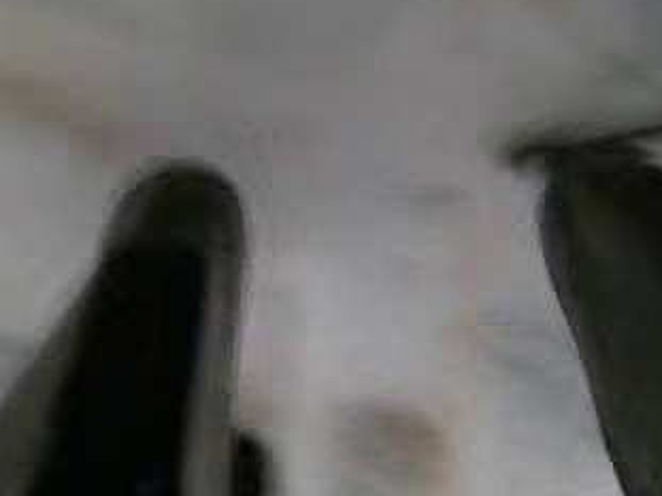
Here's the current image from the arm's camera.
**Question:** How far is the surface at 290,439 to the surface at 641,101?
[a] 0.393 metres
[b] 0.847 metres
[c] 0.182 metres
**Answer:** [a] 0.393 metres

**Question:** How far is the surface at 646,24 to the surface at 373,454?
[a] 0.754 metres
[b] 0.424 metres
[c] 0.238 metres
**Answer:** [b] 0.424 metres

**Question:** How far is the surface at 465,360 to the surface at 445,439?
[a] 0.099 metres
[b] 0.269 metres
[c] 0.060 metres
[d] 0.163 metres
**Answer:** [c] 0.060 metres

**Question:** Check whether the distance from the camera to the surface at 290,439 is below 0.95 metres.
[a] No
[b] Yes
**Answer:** [b] Yes

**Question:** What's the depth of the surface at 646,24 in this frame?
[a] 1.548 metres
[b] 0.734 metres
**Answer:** [b] 0.734 metres

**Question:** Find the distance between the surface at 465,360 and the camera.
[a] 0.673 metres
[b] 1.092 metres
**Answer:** [a] 0.673 metres

